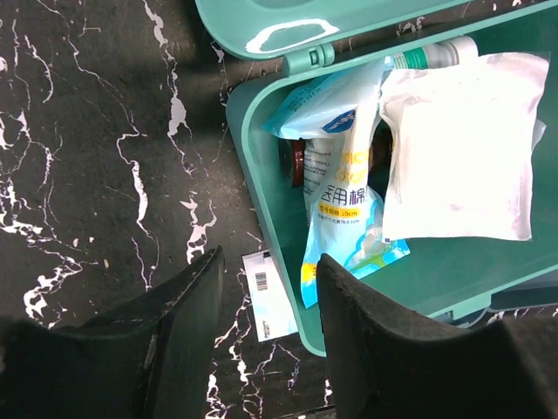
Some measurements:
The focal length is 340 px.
What depth does the camera see the white gauze packet at, in inches? Use a full sentence.
The camera depth at the white gauze packet is 7.7 in.

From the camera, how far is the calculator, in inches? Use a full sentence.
This photo doesn't show any calculator.

Find the blue-and-white cotton packet. Give the pixel, then the depth in inches.
(343,201), 7.8 in

does pixel (507,100) exceed 4 in in distance from the camera
Yes or no?
yes

Pixel (363,106) — depth, in inches? Use a full sentence.
Pixel (363,106) lies at roughly 7.1 in from the camera.

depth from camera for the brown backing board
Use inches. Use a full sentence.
I can't answer that: there isn't a brown backing board in the photo.

